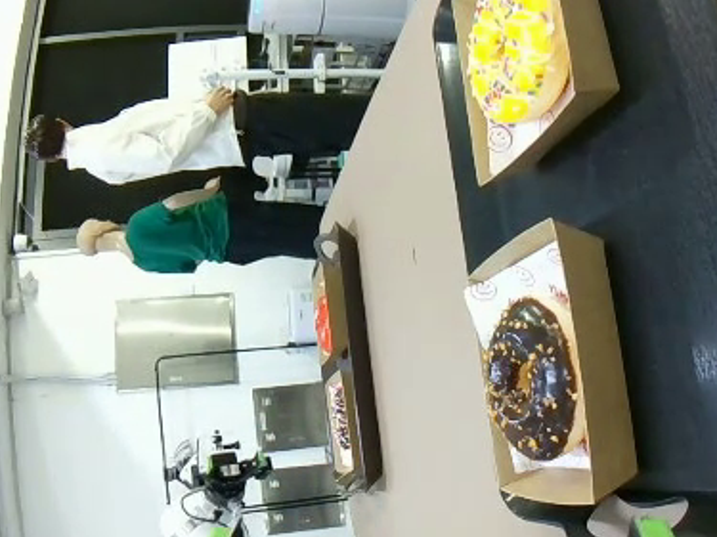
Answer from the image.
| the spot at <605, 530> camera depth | 32.9 centimeters |
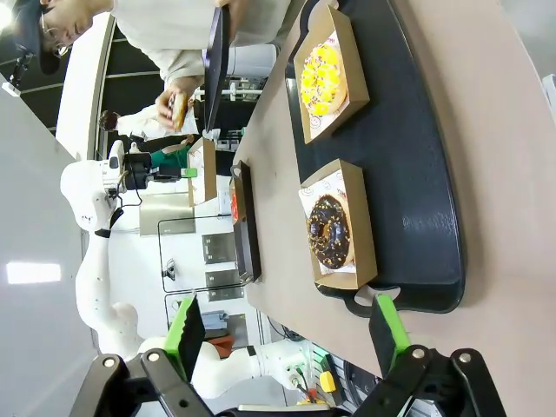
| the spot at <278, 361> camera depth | 97.7 centimeters |
